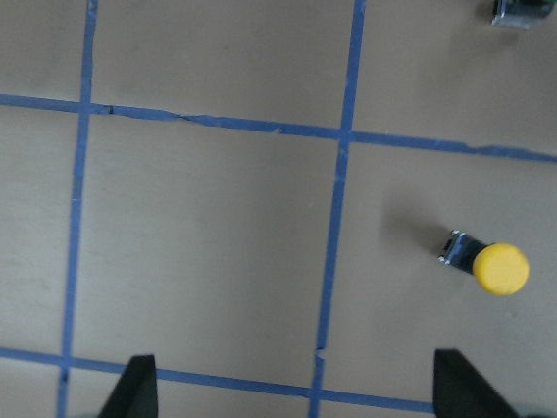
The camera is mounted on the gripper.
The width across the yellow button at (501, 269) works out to 3.7 cm.
